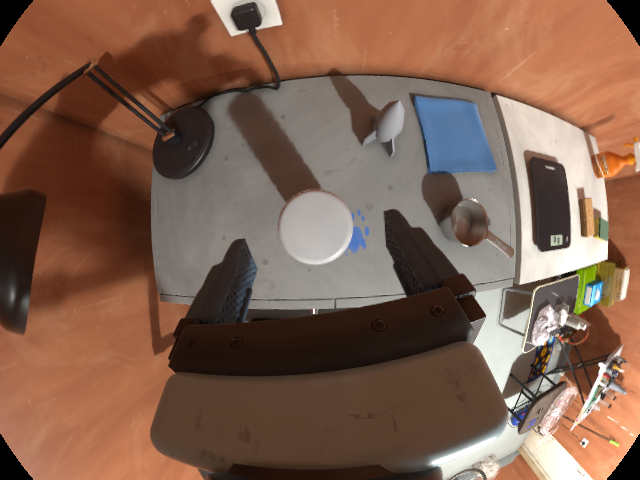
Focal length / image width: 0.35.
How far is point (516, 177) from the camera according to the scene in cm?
34.9

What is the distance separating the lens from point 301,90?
37.4cm

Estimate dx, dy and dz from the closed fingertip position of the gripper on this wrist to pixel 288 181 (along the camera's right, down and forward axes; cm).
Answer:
(-5.3, -10.4, 22.9)

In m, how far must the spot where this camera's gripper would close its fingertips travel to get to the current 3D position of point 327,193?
0.050

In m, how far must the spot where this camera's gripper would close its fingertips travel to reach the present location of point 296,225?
0.038

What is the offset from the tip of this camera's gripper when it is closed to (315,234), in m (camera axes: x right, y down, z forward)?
(-0.001, -0.006, 0.030)

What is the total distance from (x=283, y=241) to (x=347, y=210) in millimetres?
59

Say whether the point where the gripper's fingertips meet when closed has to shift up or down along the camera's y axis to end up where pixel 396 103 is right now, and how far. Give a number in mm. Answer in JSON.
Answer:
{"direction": "up", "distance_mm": 177}

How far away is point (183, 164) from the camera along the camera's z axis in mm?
377

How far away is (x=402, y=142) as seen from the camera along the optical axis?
0.365 meters

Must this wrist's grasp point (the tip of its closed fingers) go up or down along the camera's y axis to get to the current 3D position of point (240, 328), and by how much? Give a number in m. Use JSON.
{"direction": "down", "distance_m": 0.028}

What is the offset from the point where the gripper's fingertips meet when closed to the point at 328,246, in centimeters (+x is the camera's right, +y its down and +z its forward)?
(0.9, 0.4, 3.0)

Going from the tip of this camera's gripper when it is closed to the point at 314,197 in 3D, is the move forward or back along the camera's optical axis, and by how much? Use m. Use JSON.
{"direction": "forward", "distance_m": 0.029}

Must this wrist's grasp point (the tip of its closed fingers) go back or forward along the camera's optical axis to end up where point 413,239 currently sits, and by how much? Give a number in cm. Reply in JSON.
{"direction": "back", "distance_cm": 4.7}

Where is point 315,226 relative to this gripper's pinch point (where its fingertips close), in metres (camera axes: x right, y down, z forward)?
(-0.001, -0.012, 0.030)

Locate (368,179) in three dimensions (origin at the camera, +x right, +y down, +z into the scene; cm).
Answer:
(8.4, -10.4, 37.3)

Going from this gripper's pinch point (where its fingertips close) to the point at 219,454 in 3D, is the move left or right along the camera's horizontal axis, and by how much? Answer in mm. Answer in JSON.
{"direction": "left", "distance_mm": 20}

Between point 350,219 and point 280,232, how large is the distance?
0.059 m

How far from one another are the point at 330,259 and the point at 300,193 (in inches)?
2.37

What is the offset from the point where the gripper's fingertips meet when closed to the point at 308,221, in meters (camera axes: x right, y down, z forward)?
(-0.007, -0.016, 0.030)
